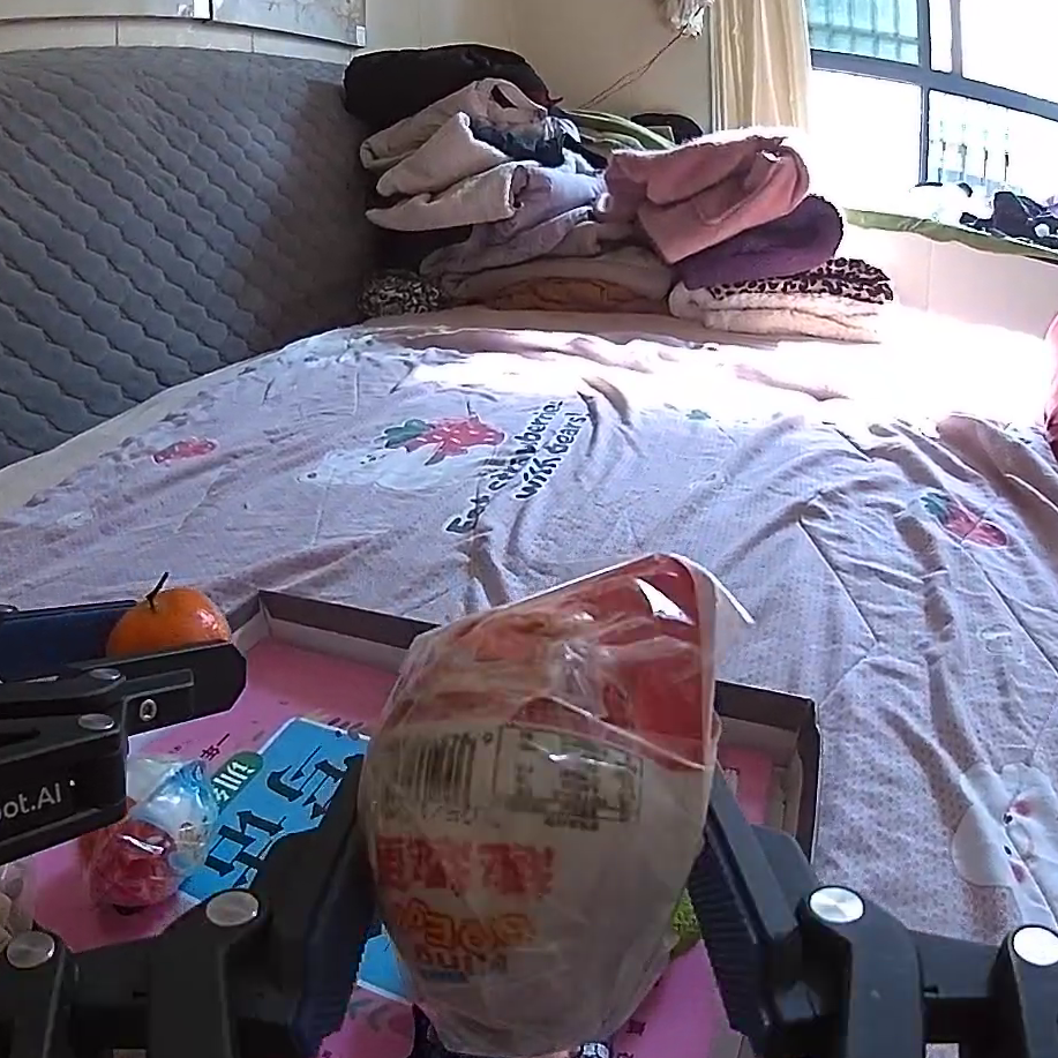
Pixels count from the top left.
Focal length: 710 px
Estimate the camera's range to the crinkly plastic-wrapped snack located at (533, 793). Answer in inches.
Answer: 3.2 inches
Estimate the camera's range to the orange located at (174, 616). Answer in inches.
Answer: 6.7 inches
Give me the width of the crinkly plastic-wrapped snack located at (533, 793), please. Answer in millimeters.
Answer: 45 millimeters
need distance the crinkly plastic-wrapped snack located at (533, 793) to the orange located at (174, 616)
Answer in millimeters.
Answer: 131 millimeters
